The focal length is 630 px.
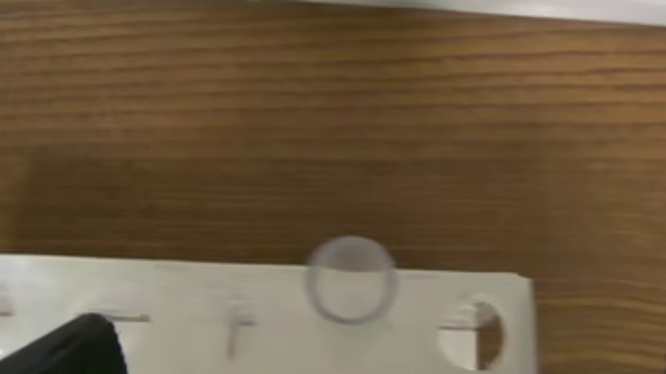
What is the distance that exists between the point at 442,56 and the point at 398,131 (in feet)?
0.145

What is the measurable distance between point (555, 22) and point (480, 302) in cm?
18.6

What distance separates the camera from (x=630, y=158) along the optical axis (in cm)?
26.6

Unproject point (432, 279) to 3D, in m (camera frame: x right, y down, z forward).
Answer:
(0.025, 0.023, 0.158)

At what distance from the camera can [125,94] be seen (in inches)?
10.94

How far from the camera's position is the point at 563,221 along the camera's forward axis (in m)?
0.256

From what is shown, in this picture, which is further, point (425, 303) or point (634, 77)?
point (634, 77)

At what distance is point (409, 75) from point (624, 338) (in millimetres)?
142

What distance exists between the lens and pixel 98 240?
254mm

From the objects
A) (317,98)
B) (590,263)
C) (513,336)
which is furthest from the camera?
(317,98)

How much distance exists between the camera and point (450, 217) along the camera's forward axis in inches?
10.15

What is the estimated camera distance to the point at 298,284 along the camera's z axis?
0.158 metres

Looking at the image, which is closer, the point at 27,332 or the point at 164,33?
the point at 27,332

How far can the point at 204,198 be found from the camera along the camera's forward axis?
0.853 ft

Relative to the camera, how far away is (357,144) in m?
0.268

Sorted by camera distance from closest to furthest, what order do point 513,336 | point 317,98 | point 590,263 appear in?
point 513,336, point 590,263, point 317,98

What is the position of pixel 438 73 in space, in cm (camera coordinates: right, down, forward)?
(4.8, -5.2, 28.1)

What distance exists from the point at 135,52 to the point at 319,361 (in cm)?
18.7

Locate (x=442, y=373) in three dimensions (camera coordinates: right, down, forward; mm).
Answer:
(27, 45, 152)

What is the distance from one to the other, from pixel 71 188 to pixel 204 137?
2.18 inches

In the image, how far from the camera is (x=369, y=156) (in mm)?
266

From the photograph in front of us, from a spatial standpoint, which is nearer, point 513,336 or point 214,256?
point 513,336

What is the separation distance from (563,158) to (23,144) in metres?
0.228
